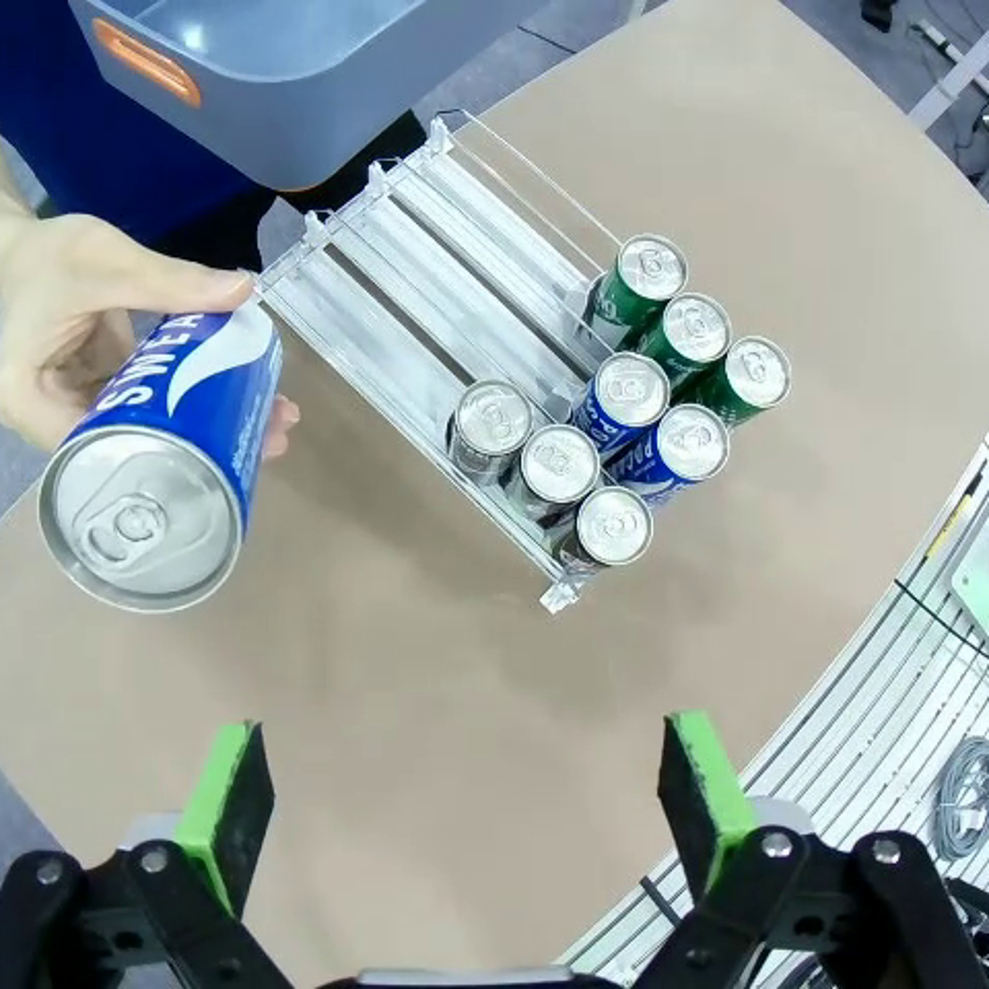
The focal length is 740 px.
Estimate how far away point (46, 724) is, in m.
0.537
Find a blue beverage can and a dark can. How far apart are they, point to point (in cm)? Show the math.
Blue beverage can: at (625, 396), depth ~ 47.2 cm
Dark can: at (489, 427), depth ~ 48.2 cm
Difference across the image ~ 9.1 cm
Depth difference = 48.2 - 47.2 = 1.0 cm
Straight-line distance = sqrt(difference across the image**2 + depth difference**2) = sqrt(9.1**2 + 1.0**2) = 9.2 cm
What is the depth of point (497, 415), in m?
0.484
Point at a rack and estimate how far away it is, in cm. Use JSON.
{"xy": [452, 277], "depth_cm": 61.9}
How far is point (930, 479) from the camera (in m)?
0.640
